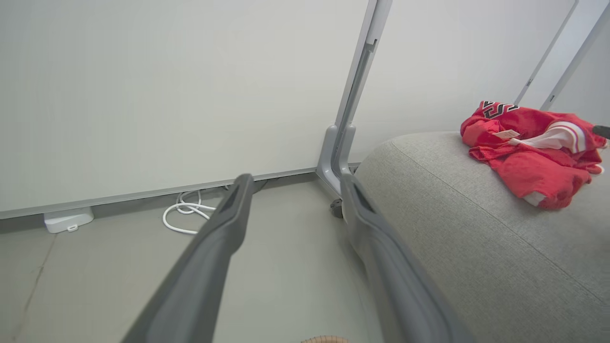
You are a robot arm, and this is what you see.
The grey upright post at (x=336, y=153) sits 82 centimeters from the camera.
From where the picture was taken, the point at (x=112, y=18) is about 38 centimeters away.
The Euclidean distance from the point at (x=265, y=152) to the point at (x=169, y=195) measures 31 centimeters.
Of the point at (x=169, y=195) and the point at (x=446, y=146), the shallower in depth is the point at (x=446, y=146).
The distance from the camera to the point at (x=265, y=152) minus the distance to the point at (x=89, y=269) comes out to 22 centimeters.
